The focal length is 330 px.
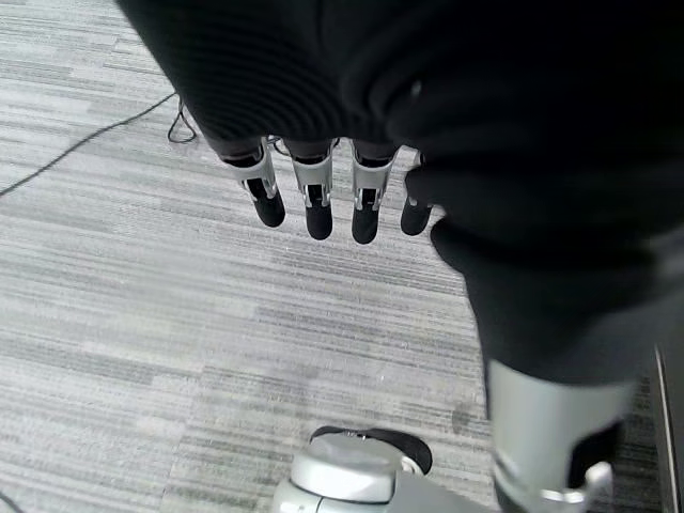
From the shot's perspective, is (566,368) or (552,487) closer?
(566,368)

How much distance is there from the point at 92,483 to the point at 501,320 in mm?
655

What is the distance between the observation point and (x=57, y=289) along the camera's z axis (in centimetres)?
60.1

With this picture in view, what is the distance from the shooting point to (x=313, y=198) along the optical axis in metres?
0.169

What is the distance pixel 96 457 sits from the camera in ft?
1.645

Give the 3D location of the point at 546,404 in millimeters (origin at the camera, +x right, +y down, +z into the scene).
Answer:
(43, 27, 73)

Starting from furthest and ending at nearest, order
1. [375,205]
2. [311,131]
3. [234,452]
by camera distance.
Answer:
[234,452] → [375,205] → [311,131]

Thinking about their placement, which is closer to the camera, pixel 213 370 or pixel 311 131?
pixel 311 131

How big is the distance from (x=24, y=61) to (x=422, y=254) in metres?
1.110

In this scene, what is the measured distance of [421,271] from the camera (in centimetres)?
60.7

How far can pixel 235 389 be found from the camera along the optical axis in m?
0.530

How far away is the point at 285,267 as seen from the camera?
600 mm

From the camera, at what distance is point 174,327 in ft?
1.875

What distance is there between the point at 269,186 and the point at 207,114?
0.080m

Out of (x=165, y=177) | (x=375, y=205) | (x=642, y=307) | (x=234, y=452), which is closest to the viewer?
(x=642, y=307)

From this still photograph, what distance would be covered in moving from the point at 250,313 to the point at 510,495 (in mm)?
519

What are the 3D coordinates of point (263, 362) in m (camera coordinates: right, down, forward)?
(-0.138, 0.136, 0.542)

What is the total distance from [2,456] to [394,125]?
754mm

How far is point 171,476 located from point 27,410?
0.864 ft

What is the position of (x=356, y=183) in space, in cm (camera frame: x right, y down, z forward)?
(0.3, -4.2, 14.8)

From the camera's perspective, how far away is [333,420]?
0.518 m

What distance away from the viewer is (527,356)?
0.069 m

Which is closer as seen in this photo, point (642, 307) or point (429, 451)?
point (642, 307)
